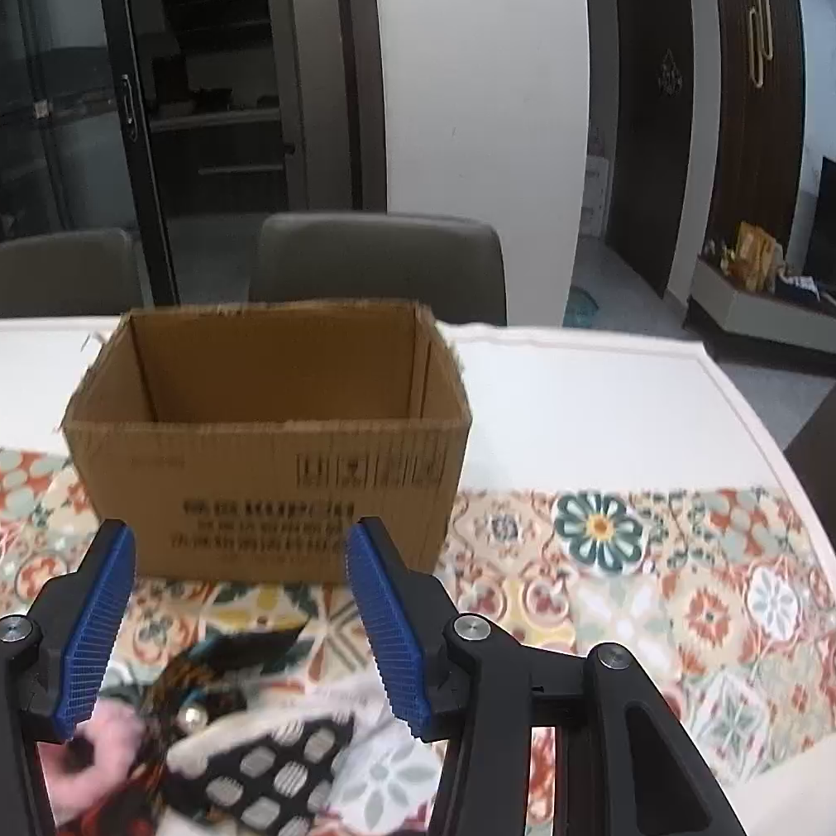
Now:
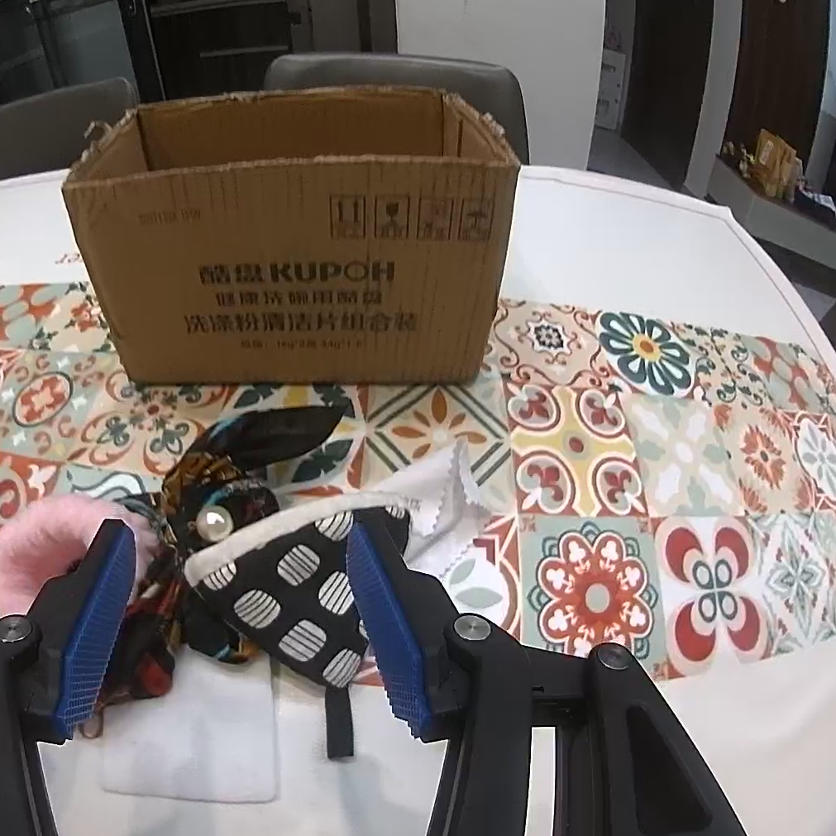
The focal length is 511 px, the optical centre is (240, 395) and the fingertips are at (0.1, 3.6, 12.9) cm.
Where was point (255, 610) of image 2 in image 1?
[223, 790]
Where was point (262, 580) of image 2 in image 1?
[228, 770]
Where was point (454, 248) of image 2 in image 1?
[408, 491]
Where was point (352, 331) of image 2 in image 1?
[316, 552]
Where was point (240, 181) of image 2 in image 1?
[218, 442]
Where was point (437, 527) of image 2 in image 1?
[381, 718]
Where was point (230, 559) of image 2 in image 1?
[203, 756]
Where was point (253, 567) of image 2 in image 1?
[221, 762]
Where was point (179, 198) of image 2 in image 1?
[165, 450]
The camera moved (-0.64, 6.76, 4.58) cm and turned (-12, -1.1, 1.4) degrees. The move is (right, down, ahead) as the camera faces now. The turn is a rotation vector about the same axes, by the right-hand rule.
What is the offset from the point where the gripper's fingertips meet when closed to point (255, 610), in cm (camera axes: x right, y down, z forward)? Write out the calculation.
Match in image 1: (223, 790)
Lens distortion: too large to triangulate
Depth ≈ 19.0 cm
Right of the camera ≈ 0.6 cm
Down from the camera ≈ 8.5 cm
Offset = (right, down, depth) - fingertips = (0.6, 8.5, 19.0) - (0.1, 3.6, 12.9) = (0.5, 4.9, 6.1) cm
If I closed now, would that point be between the fingertips? no
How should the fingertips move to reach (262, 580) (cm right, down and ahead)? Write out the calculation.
Match in image 1: (228, 770)
Lens distortion: too large to triangulate
Depth ≈ 18.9 cm
Right of the camera ≈ 0.9 cm
Down from the camera ≈ 7.2 cm
Offset = (right, down, depth) - fingertips = (0.9, 7.2, 18.9) - (0.1, 3.6, 12.9) = (0.8, 3.6, 6.0) cm
If I closed now, would that point be between the fingertips? no
